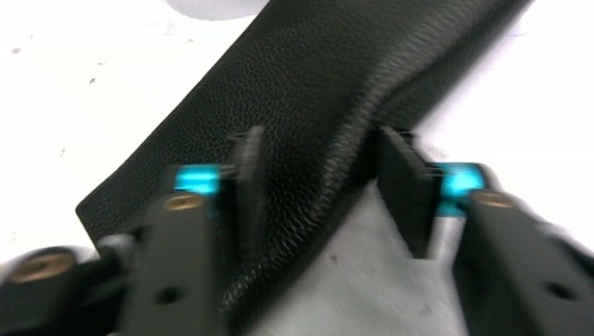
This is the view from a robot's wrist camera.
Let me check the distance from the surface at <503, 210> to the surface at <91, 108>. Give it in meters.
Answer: 0.213
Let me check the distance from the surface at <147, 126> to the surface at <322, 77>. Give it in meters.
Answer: 0.106
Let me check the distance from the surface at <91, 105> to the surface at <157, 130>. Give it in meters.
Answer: 0.092
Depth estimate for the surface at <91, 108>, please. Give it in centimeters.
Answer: 18.5
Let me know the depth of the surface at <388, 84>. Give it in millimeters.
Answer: 95
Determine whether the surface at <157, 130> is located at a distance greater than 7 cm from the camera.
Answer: Yes
